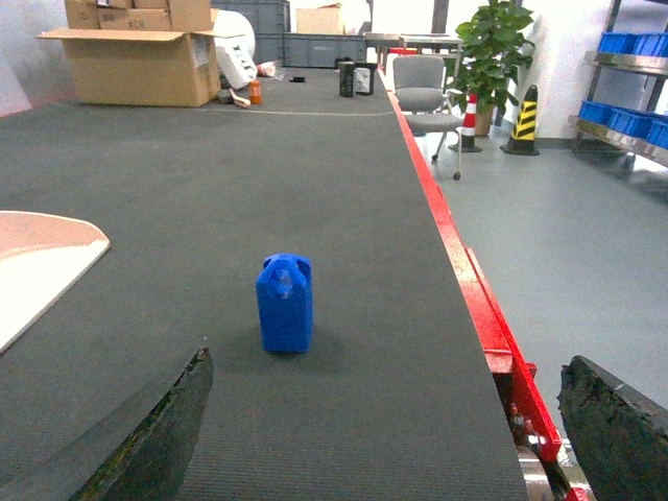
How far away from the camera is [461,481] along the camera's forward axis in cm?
30.3

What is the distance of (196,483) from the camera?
0.302 metres

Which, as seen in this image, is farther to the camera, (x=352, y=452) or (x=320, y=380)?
(x=320, y=380)

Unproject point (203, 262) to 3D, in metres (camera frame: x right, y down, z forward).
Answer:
(-0.187, 0.004, 0.572)

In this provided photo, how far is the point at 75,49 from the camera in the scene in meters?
1.472

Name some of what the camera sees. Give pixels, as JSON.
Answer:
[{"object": "plant", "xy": [495, 47]}, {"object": "striped cone", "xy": [522, 121]}]

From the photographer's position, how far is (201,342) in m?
0.425

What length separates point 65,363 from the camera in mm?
397

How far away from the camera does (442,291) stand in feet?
1.684

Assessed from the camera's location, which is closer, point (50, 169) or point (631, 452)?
point (631, 452)

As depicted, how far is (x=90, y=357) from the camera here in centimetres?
40.5

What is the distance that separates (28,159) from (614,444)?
121.9 cm

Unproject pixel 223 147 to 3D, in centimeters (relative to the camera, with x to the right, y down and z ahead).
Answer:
(-30.2, -29.1, 108.8)

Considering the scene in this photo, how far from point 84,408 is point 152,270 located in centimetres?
22.8

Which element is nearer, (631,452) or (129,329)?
(631,452)

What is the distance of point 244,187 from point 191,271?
332 millimetres

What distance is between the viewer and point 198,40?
1526 millimetres

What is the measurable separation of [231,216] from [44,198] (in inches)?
14.36
